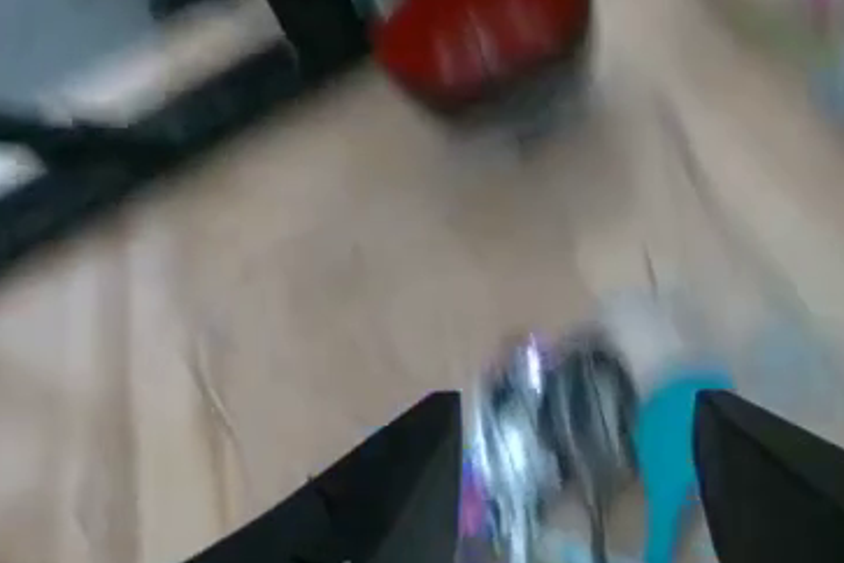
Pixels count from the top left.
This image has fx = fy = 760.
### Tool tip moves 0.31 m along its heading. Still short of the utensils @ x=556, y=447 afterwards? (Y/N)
N

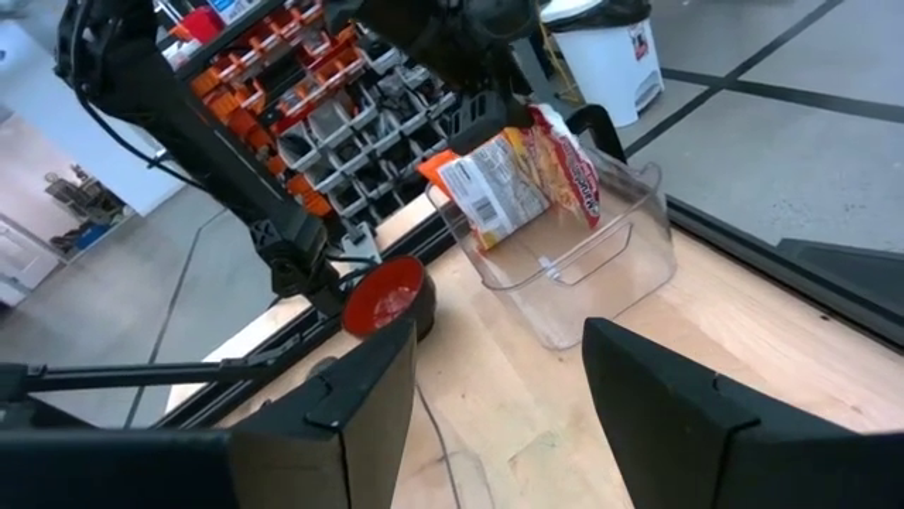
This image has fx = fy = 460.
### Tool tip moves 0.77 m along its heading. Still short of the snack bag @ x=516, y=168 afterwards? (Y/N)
N

